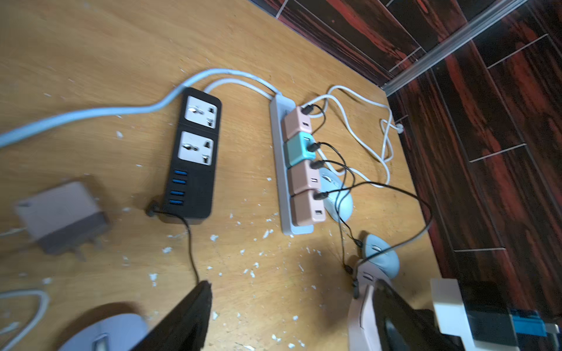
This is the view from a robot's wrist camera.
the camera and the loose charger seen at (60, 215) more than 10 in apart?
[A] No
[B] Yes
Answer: A
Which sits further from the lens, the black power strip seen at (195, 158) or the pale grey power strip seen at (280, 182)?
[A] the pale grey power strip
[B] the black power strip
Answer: A
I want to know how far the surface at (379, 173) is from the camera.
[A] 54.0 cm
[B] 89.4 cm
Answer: A
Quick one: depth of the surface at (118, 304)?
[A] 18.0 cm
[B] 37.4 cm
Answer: A
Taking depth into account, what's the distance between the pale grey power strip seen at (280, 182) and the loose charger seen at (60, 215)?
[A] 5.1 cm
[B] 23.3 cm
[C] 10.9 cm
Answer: B
